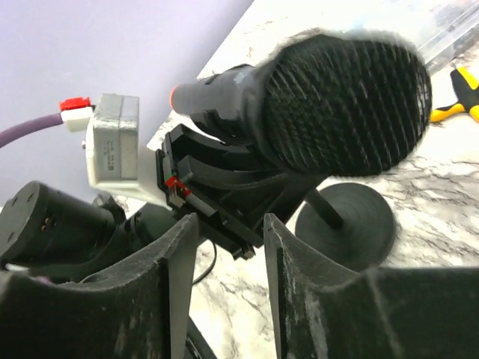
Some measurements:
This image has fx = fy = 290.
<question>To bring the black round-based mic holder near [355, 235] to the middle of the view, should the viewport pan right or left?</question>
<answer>right</answer>
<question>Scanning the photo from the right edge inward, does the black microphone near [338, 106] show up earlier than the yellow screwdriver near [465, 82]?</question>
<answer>no</answer>
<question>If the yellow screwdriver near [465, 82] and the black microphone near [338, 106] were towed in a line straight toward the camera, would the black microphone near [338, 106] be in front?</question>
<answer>yes</answer>
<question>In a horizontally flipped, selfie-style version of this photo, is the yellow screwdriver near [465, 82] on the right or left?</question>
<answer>left</answer>
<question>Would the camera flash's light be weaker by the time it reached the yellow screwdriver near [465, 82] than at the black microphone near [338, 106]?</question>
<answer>yes</answer>
